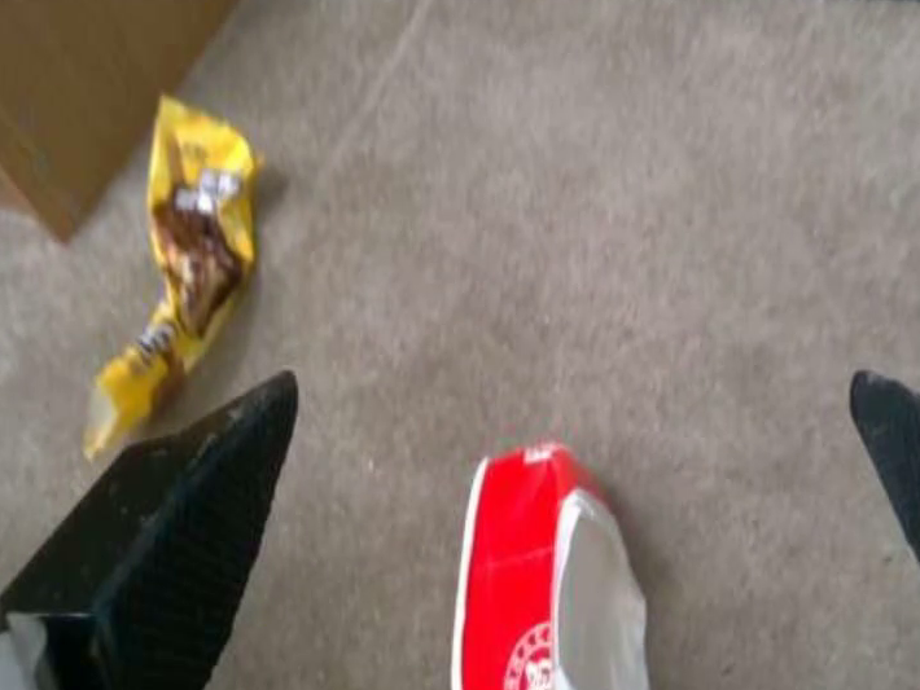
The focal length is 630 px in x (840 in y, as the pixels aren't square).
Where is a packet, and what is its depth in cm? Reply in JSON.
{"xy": [202, 167], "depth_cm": 42.1}
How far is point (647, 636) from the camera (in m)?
0.291
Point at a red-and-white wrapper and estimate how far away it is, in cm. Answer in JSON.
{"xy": [582, 610], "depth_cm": 23.7}
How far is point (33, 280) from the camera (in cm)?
46.0
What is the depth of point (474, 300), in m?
0.386
